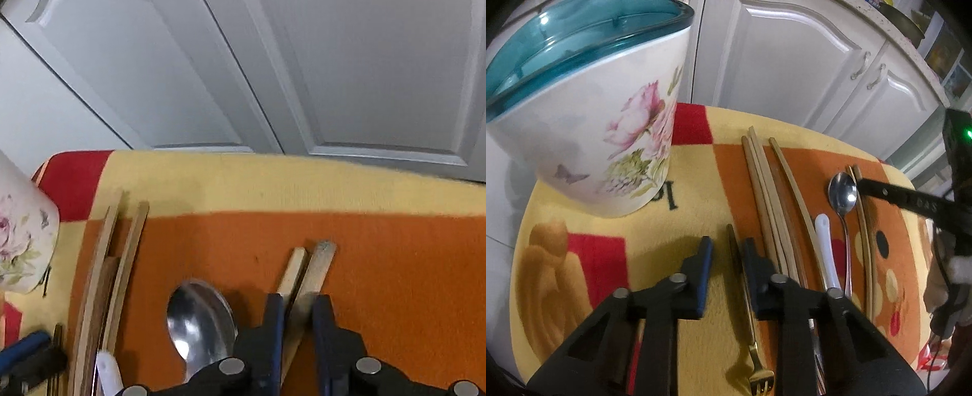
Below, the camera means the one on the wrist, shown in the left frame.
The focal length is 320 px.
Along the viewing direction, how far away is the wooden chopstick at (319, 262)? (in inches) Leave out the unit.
5.0
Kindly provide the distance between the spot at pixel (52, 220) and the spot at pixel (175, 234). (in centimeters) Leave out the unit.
13.6
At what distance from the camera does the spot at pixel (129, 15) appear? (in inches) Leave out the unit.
16.8
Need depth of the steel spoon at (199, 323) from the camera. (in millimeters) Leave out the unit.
118
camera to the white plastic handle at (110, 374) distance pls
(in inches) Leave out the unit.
5.1
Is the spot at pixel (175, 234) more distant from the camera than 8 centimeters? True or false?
true
